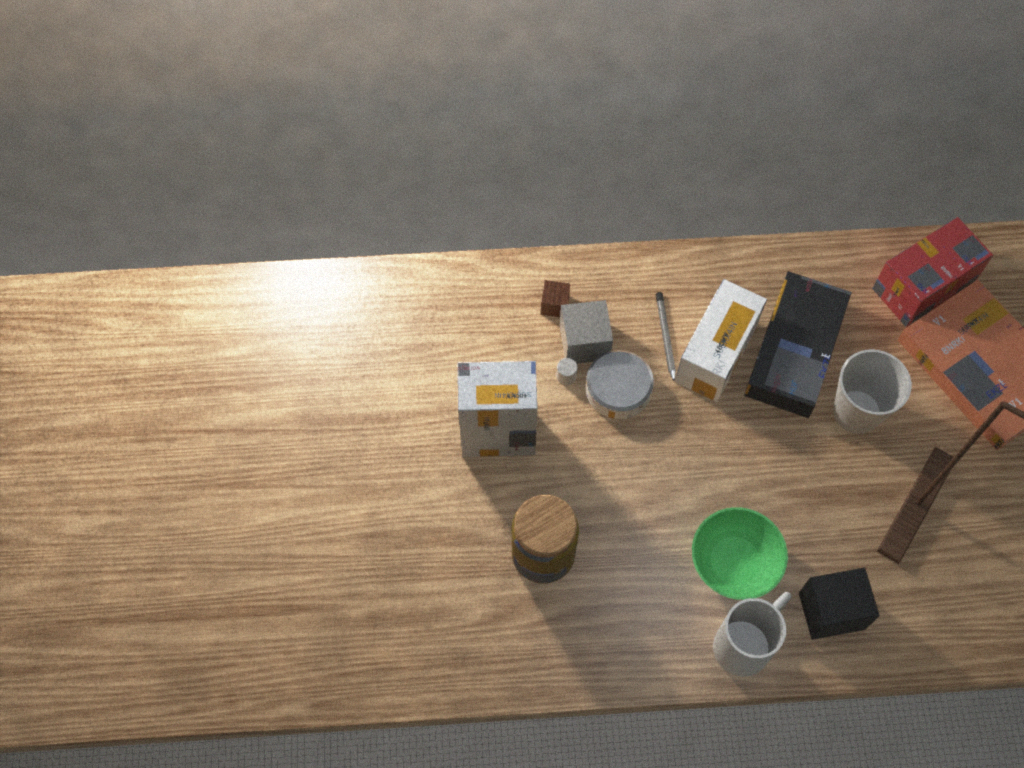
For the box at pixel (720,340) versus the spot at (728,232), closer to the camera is the box at pixel (720,340).
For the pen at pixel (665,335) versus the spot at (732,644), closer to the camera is the spot at (732,644).
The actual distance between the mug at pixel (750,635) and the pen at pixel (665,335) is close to 0.40 m.
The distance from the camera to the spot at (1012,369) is 1.70 m.
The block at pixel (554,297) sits 1.74 m from the camera.
